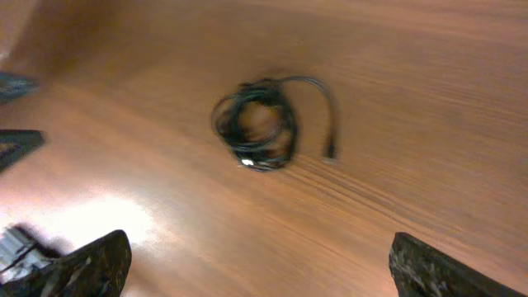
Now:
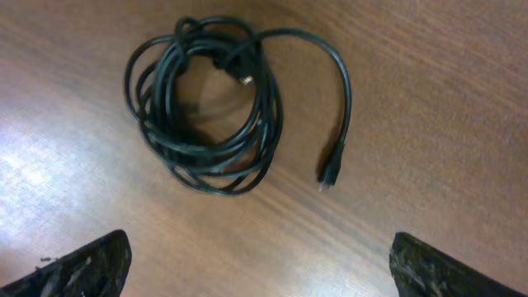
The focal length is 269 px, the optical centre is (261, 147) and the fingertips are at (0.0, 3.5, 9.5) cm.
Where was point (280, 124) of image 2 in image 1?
[296, 128]
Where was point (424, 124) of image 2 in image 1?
[385, 116]
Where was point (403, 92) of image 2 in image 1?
[368, 101]
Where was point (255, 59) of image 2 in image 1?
[277, 95]
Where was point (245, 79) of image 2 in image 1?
[273, 106]
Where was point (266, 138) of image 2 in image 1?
[290, 136]
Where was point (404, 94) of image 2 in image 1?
[369, 102]
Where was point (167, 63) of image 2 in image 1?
[233, 107]
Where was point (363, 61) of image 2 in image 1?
[340, 88]
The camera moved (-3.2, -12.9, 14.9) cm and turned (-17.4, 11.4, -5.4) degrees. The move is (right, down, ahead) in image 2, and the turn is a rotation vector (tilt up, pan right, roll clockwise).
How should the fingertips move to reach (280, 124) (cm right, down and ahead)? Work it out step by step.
Same point in image 1: (296, 128)
Lens distortion: small
With the camera's turn undone = (296, 128) rotated by (17.4, -11.4, 5.4) degrees = (248, 43)
Disparity in y = 43 - 124 = -81 px
Pixels from centre = 43 - 147 = -104 px
Depth = (focal length * move down - pixels from centre * move ahead) / disparity = (269 * (-12.9) - (-104) * 14.9) / (-81) = (-3470.1 - (-1549.6)) / (-81) = -1920.5 / (-81) = 23.7 cm
Right of the camera = (x - centre x) * depth / focal length = (280 - 261) * 23.7 / 269 = 1.7 cm
Down from the camera = (y - centre y) * depth / focal length = (124 - 147) * 23.7 / 269 = -2.0 cm
Offset = (right, down, depth) - fingertips = (1.7, -2.0, 23.7) - (0.0, 3.5, 9.5) = (1.7, -5.5, 14.2) cm
Between the fingers? no
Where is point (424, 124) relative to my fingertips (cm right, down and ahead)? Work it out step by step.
Same point in image 1: (385, 116)
Lens distortion: small
With the camera's turn undone = (385, 116) rotated by (17.4, -11.4, 5.4) degrees = (338, 43)
Disparity in x = 338 - 424 = -86 px
Pixels from centre = 338 - 261 = 77 px
Depth = (focal length * move right - pixels from centre * move ahead) / disparity = (269 * (-3.2) - 77 * 14.9) / (-86) = (-860.8 - 1147.3) / (-86) = -2008.1 / (-86) = 23.3 cm
Right of the camera ~ 14.2 cm
Down from the camera ~ -2.1 cm
Offset = (right, down, depth) - fingertips = (14.2, -2.1, 23.3) - (0.0, 3.5, 9.5) = (14.2, -5.6, 13.8) cm
Between the fingers? no
